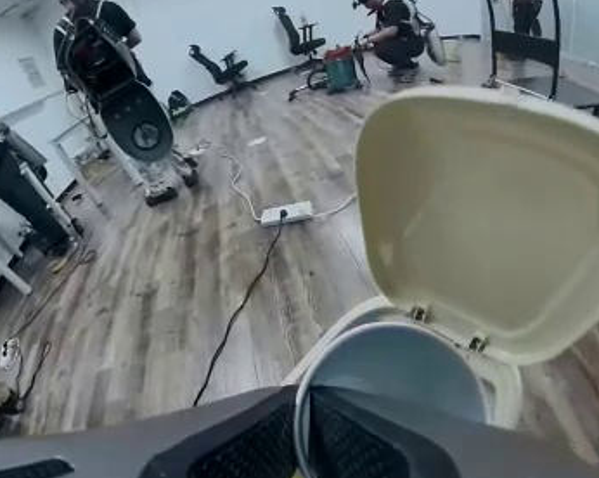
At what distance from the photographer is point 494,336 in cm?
21.2

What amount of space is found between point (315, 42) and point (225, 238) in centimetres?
463.9

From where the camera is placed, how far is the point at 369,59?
11.176 ft

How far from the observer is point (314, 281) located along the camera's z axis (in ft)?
2.91

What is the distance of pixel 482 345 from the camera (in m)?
0.22

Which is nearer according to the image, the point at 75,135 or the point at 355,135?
the point at 355,135

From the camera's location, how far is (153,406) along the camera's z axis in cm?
67.1

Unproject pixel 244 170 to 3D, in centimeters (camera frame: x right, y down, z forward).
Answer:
(-36.5, -46.3, 171.7)

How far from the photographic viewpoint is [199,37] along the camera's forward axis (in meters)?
3.96

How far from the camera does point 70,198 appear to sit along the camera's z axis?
299.8 cm

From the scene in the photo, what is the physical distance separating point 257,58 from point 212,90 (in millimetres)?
1056

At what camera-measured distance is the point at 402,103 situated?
120 millimetres

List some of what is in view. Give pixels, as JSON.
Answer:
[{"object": "grey paper cup", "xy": [404, 376]}]

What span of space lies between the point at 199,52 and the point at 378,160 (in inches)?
213.84

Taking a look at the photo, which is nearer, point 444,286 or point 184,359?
point 444,286

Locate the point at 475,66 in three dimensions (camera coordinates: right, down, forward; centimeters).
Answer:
(219.8, -222.3, 262.6)

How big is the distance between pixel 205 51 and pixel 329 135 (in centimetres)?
410.8

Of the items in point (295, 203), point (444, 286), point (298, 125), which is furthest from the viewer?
point (298, 125)
